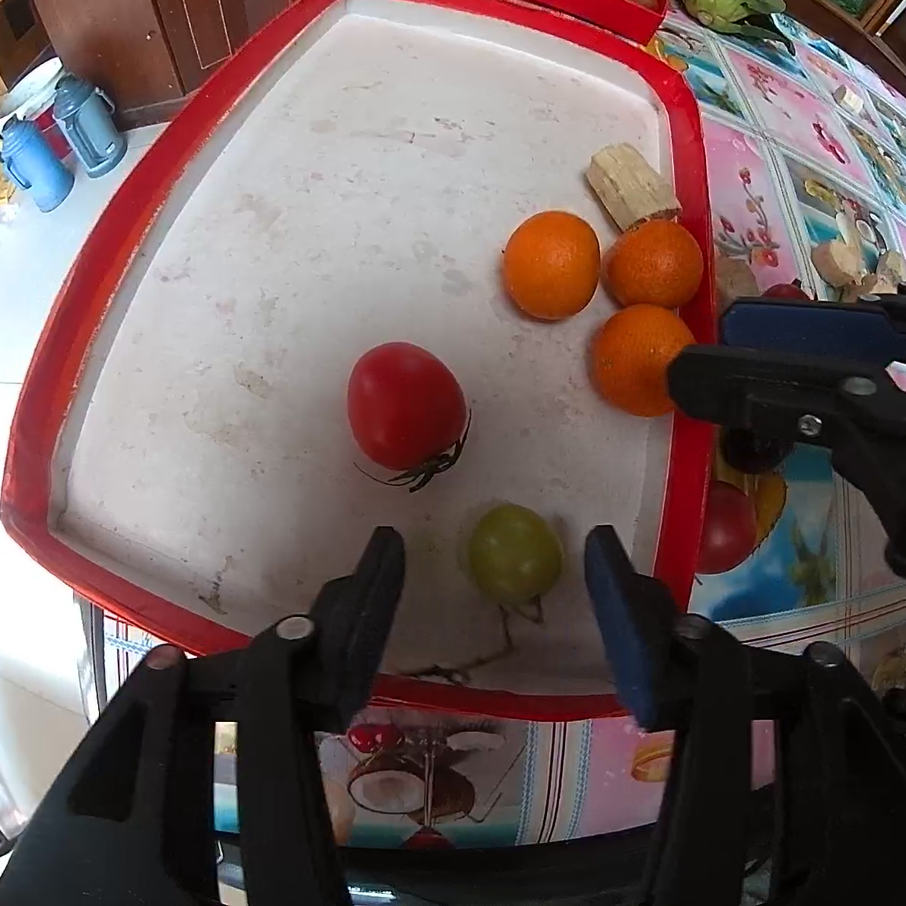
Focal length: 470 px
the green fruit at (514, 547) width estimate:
0.025 m
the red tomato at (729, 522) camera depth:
0.134 m
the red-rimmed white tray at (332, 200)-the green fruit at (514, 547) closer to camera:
the green fruit
